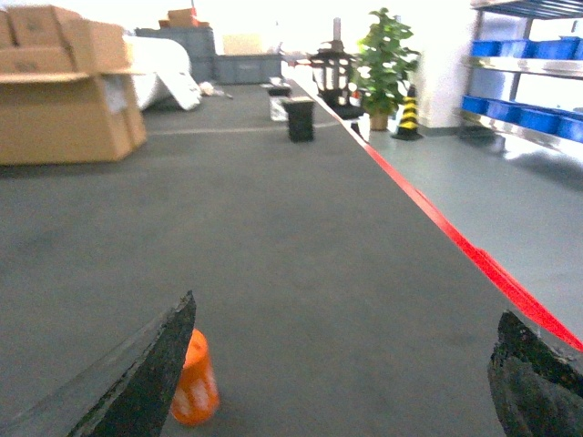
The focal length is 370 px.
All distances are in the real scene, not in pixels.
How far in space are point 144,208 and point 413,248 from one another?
566 mm

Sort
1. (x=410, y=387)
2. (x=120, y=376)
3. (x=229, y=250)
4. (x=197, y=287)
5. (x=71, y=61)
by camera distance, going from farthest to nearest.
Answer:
1. (x=71, y=61)
2. (x=229, y=250)
3. (x=197, y=287)
4. (x=410, y=387)
5. (x=120, y=376)

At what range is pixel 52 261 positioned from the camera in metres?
0.61

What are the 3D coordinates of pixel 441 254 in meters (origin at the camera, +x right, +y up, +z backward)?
(0.236, -0.046, -0.609)

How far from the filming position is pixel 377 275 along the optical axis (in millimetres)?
558

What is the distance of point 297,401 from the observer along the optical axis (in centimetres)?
36.6

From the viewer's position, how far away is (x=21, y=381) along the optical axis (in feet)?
1.29

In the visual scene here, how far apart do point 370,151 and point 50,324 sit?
36.23 inches

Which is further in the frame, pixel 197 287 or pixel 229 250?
pixel 229 250

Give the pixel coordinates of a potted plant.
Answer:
(383,65)

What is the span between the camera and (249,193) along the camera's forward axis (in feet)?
2.83

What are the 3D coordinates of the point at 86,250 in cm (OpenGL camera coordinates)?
(-37.4, -4.2, -63.9)

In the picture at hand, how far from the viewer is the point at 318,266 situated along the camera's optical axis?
58.4 centimetres

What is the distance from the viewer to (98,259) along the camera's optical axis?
61.0cm

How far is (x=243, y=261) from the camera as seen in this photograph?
59.9 centimetres

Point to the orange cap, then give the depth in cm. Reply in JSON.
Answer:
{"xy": [195, 382], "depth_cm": 32.0}

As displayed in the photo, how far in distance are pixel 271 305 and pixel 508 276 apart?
1.172 ft

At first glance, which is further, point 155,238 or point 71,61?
point 71,61

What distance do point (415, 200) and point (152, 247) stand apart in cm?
54.8

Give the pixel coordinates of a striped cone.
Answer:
[409, 114]
